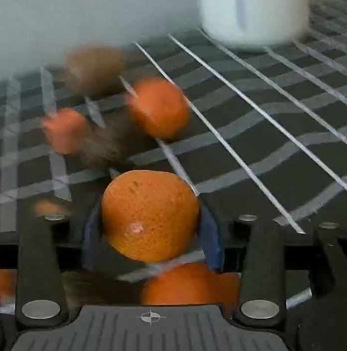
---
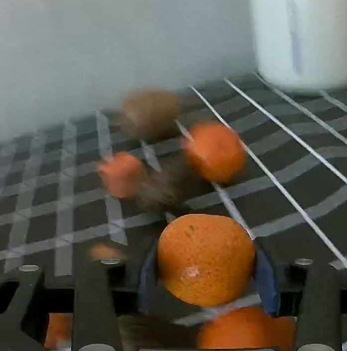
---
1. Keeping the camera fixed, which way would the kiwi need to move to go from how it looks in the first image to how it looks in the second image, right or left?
right
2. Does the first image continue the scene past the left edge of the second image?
no
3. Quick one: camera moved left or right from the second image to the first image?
right
